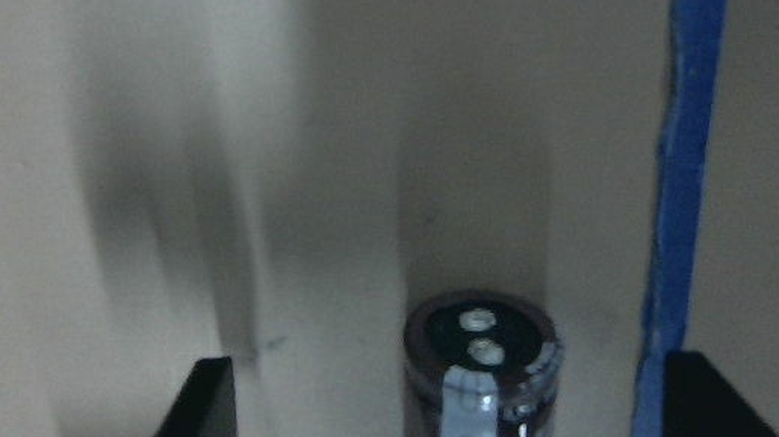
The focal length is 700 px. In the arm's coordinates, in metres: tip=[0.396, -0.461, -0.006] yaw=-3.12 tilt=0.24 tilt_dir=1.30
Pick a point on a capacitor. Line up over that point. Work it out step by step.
Capacitor: pixel (483, 390)
Spot straight below the gripper: (442, 370)
Offset right in the image ≈ 0.007 m
Offset up in the image ≈ 0.024 m (measured parallel to the ground, though from here the point appears below the landing spot)
Image right, in the arm's axes = (cos(yaw), sin(yaw)) = (cos(-3.12), sin(-3.12)) = (-1.000, -0.022)
Image up, in the arm's axes = (-sin(yaw), cos(yaw)) = (0.022, -1.000)
Move = offset right · image right + offset up · image up = 0.007 · (-1.000, -0.022) + 0.024 · (0.022, -1.000) = (-0.006, -0.024) m
Target = tip + move = (0.396, -0.461) + (-0.006, -0.024) = (0.390, -0.485) m
Length of the move = √((-0.006)² + (-0.024)²) = 0.025 m
Lined up before the move (within 0.02 m)? 0.025 ≥ 0.02, so no
